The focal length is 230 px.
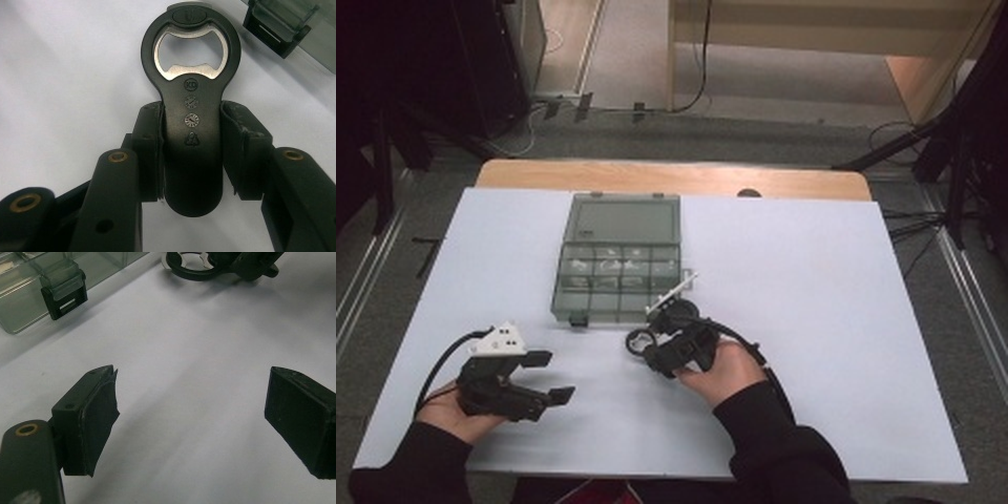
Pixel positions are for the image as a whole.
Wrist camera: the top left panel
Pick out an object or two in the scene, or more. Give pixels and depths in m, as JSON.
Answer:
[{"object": "black bottle opener", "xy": [191, 105], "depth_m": 0.093}]

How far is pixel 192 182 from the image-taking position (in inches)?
3.70

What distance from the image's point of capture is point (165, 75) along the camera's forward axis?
0.094m

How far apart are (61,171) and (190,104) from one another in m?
0.092

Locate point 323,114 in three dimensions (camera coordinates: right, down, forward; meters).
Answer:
(0.076, -0.005, 0.108)

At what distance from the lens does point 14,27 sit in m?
0.150

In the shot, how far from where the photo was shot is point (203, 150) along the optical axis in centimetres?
9.2

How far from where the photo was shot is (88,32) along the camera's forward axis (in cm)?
13.7

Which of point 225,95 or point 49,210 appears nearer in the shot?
point 49,210

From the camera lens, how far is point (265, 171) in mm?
75

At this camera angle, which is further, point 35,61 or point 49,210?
point 35,61

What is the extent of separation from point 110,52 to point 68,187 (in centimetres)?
8.3

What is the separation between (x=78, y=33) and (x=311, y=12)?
4.80 inches

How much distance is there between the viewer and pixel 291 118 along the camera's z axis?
11.1 centimetres

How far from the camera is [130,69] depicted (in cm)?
13.0

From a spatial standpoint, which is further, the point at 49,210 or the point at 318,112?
the point at 318,112

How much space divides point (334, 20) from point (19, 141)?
0.172m

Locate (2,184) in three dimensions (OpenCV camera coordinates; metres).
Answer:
(-0.104, 0.037, 0.147)
